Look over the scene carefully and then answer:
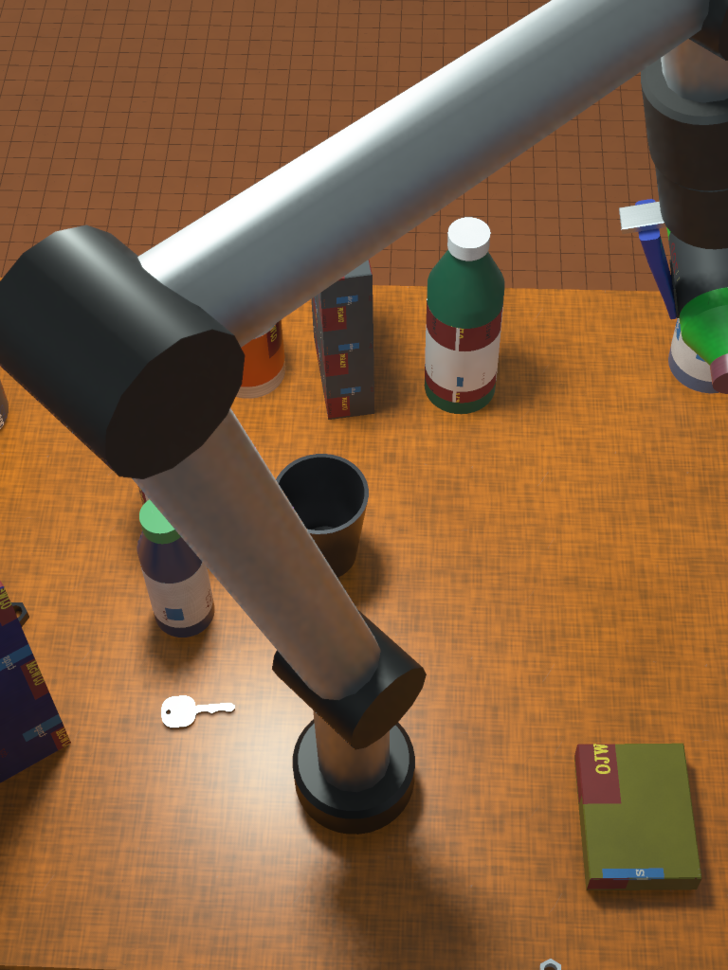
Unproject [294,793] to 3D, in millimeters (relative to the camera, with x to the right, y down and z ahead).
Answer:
(-47, 209, 1012)

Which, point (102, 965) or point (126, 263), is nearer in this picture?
point (126, 263)

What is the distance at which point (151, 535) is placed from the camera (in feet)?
3.218

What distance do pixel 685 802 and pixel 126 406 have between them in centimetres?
61.6

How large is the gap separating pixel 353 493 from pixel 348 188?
539 mm

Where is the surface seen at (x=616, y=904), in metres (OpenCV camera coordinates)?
(0.164, 0.272, 0.965)

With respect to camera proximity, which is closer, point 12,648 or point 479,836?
point 12,648

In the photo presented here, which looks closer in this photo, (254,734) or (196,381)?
(196,381)

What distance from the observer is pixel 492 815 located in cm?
100.1

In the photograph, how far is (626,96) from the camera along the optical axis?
7.469 feet

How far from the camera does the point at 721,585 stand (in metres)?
1.097

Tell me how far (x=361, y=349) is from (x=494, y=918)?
1.385 feet

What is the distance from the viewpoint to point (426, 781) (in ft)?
3.329

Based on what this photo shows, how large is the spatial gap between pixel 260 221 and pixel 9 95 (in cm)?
190.4

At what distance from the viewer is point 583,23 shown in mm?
629

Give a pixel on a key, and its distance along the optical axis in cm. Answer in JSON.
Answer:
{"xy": [188, 711], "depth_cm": 104.2}

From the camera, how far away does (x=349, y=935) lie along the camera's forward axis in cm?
95.7

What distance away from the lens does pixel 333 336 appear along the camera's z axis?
110.3 cm
